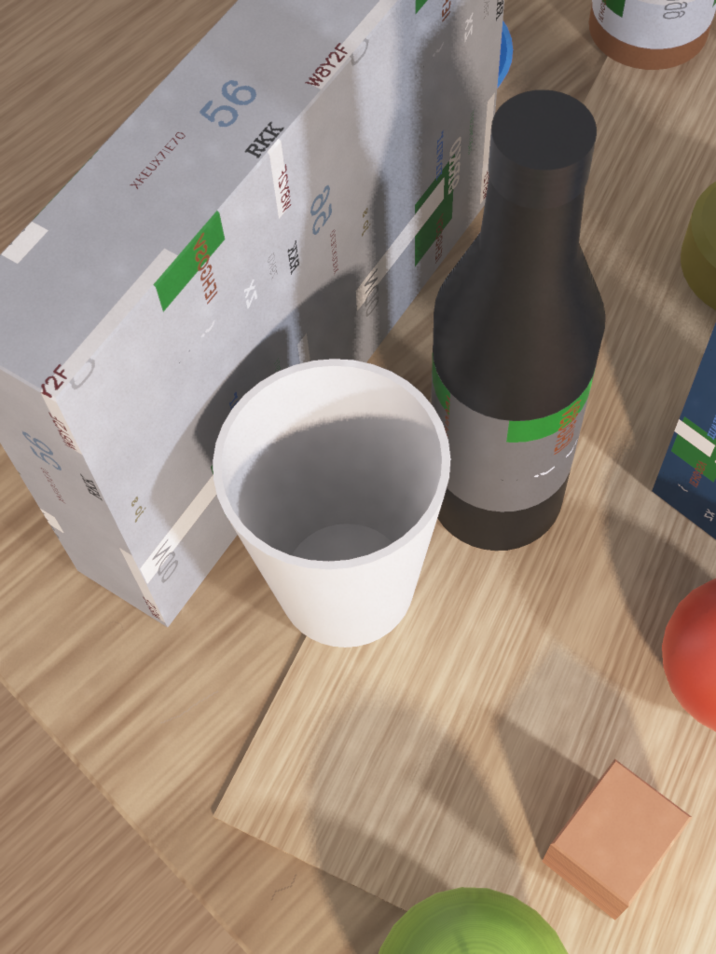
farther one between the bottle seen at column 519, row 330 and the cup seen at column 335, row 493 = cup
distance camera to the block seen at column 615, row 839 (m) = 0.460
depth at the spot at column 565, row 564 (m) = 0.550
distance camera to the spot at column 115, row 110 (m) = 1.586
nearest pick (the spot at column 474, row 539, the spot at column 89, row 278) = spot at column 89, row 278
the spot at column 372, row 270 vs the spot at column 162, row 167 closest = spot at column 162, row 167
